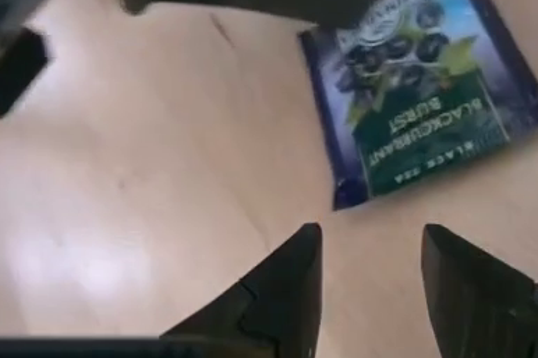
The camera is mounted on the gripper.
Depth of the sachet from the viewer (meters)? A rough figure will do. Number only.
0.14
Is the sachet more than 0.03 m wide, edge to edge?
Yes
